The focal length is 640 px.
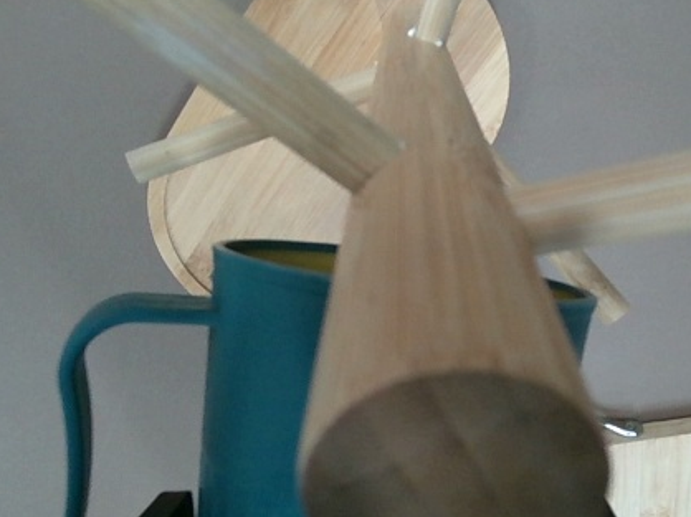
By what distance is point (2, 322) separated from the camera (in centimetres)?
39.8

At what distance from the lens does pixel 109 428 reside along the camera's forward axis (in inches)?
16.86

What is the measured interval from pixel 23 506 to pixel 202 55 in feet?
1.58

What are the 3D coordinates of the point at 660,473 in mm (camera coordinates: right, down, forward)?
(209, 143, 396)

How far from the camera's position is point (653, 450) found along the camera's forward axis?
1.272 ft

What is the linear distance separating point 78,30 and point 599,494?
0.33 meters

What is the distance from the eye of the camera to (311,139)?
8.3 centimetres

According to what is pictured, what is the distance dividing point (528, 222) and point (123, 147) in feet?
1.00

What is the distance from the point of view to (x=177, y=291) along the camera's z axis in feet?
1.25

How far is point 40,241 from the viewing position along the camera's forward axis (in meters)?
0.37

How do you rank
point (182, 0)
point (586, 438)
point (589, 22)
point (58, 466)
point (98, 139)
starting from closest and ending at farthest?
point (586, 438)
point (182, 0)
point (589, 22)
point (98, 139)
point (58, 466)

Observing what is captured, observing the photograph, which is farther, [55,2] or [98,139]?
[98,139]

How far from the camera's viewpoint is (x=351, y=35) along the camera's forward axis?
30.3cm

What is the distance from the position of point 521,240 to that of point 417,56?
105mm

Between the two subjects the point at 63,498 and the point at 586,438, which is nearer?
the point at 586,438

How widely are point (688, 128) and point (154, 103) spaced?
0.27 m

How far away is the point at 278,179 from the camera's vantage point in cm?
33.7

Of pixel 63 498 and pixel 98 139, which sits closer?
pixel 98 139

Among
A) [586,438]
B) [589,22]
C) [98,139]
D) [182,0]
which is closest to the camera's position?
[586,438]

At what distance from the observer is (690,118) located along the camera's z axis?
0.31 metres

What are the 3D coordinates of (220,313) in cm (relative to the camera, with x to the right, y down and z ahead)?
(-2.1, 0.9, 11.3)

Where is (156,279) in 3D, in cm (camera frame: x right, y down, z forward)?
(-10.6, 1.3, 37.7)

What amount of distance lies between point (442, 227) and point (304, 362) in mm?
44
